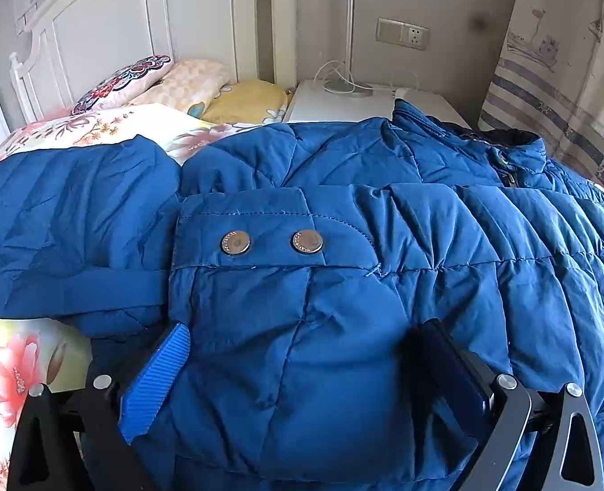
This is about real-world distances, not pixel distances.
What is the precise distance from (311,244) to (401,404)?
7.6 centimetres

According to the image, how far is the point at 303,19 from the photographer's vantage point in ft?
2.201

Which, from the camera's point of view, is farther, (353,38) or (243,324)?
(353,38)

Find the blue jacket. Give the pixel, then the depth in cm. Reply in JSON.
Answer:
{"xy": [392, 238], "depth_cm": 12.5}

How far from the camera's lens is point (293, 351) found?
9.6 cm

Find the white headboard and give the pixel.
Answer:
(146,32)

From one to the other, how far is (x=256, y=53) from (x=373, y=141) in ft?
2.615

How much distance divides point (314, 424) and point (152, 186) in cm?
16.1

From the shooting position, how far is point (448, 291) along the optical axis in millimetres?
114

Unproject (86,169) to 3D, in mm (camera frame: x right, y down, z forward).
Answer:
(-167, -59, 160)

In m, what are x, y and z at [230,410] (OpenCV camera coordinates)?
(-0.026, 0.060, 0.085)

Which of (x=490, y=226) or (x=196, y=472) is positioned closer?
(x=196, y=472)

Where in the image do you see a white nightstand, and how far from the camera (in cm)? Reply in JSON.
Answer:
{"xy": [348, 103], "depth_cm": 68.5}

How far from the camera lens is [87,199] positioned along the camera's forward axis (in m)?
0.144

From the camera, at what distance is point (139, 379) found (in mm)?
66

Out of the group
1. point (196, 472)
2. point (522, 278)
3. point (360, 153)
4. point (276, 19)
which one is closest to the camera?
point (196, 472)

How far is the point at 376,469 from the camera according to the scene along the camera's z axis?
0.231 ft

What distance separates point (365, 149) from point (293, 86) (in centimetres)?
78.2

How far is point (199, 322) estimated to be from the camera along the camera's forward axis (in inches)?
4.15

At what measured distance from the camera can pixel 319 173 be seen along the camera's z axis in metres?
0.185
